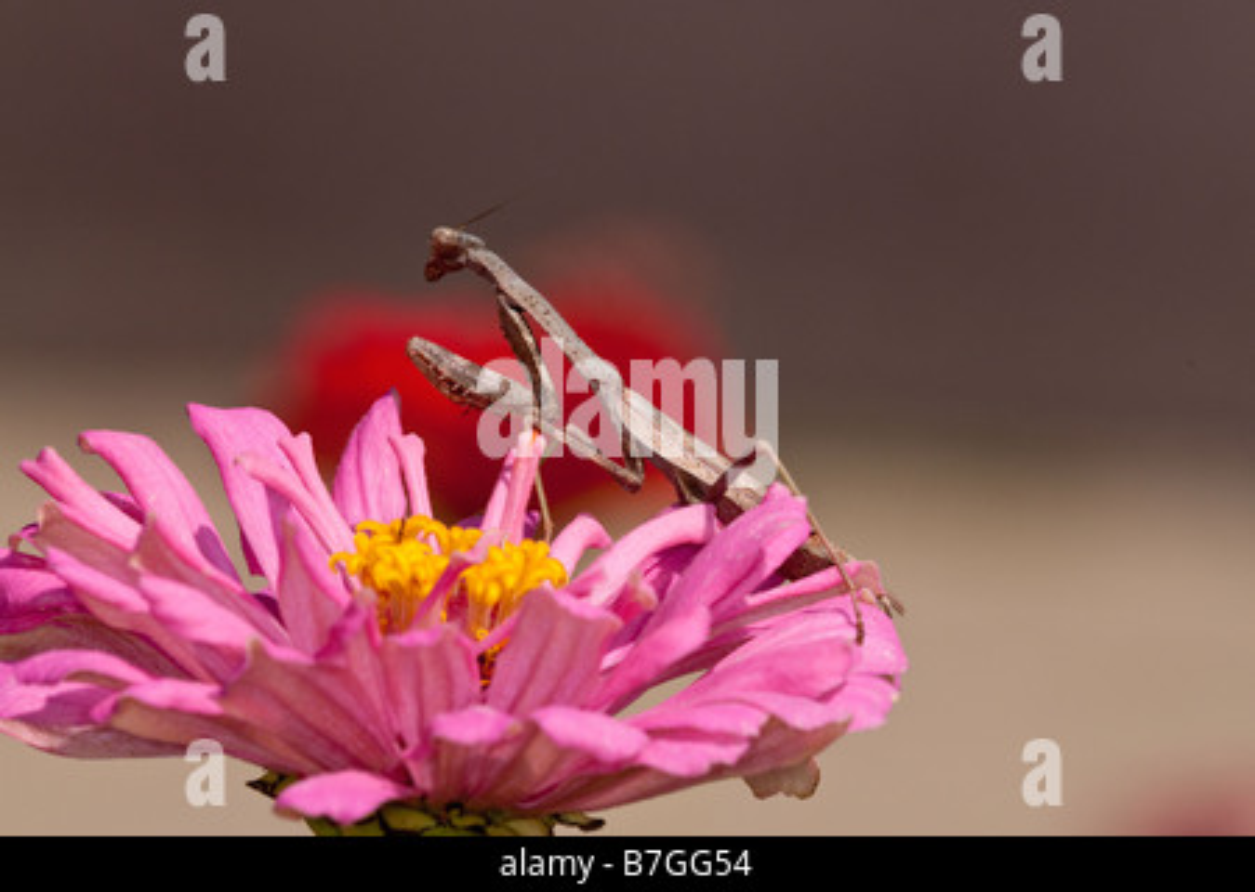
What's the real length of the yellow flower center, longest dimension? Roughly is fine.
The real-world length of the yellow flower center comes to approximately 0.02 meters.
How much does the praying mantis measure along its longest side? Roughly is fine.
In real life, the praying mantis is about 0.06 meters long.
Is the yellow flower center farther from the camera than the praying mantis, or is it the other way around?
Seen from the camera, of the yellow flower center and the praying mantis the further one is the praying mantis.
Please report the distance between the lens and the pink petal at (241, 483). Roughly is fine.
From where the picture was taken, the pink petal at (241, 483) is about 0.19 meters away.
